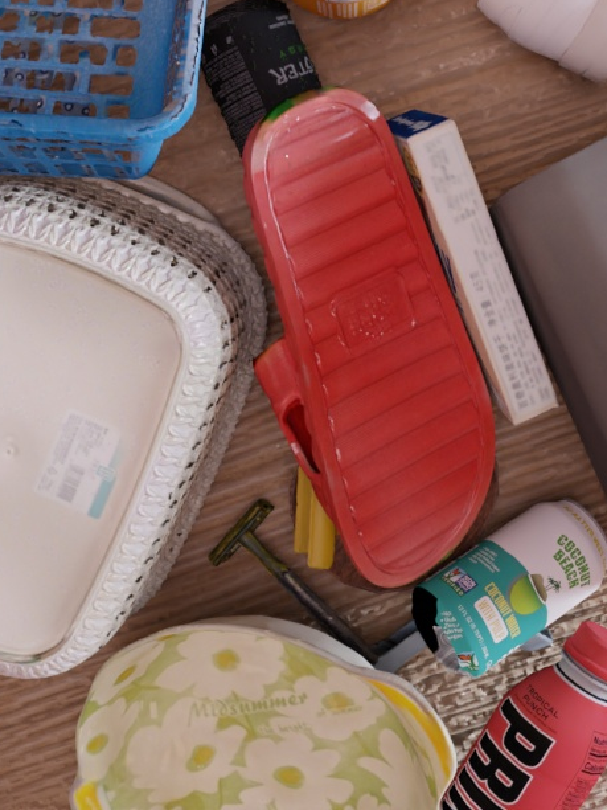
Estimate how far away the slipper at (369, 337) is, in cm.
58.9
